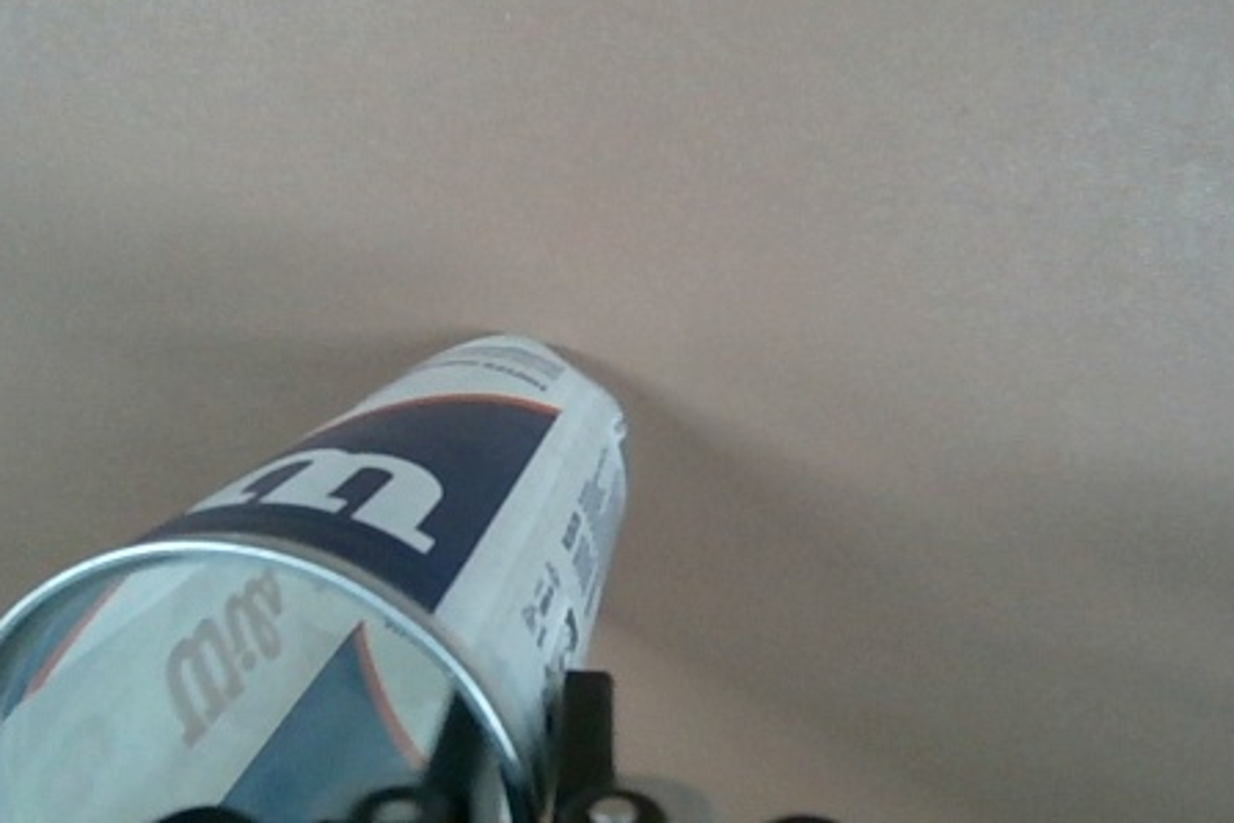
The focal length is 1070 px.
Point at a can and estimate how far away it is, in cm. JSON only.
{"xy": [263, 661], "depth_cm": 18.7}
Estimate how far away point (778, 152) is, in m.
0.31
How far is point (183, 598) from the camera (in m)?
0.17
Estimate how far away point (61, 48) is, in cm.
32.5
